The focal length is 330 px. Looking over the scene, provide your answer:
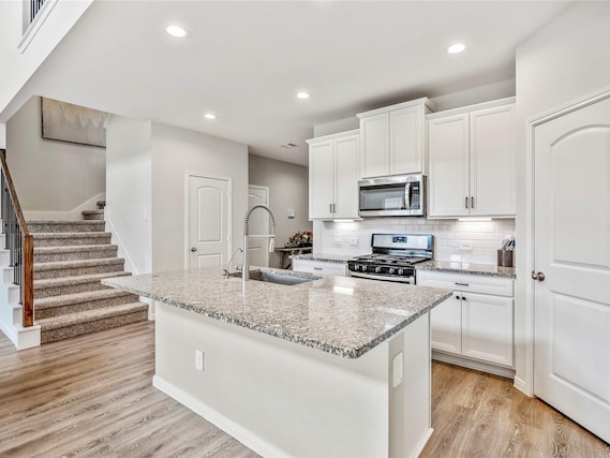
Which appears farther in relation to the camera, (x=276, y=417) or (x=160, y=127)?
(x=160, y=127)

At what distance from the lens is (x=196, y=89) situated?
3.32m

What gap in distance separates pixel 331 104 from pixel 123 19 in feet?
6.95

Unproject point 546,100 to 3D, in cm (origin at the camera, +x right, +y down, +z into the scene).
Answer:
(168, -89, 222)

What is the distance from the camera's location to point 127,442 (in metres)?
1.95

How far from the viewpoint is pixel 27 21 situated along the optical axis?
11.1 feet

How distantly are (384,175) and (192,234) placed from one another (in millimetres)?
2889

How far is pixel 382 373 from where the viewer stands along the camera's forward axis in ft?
4.45

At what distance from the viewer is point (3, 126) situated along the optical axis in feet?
13.8

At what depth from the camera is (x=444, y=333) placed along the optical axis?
291 centimetres

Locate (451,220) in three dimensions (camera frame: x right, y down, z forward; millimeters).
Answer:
(1540, -90, 3389)

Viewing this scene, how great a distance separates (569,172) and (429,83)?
5.14 ft

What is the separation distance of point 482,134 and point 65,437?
380cm

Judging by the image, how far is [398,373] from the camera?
1.43 metres

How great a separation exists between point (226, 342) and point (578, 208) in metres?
2.32

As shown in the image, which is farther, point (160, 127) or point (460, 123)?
point (160, 127)

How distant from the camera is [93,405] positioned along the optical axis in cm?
234

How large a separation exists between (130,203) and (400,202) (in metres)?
3.75

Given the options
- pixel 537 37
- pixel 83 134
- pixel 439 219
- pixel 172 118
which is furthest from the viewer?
pixel 83 134

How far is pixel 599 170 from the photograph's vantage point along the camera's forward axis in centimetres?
186

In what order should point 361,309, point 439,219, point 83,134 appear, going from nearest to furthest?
point 361,309 → point 439,219 → point 83,134

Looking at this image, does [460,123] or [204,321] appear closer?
[204,321]

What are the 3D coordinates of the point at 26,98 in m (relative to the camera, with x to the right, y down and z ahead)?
(-2.88, -1.36, 3.55)
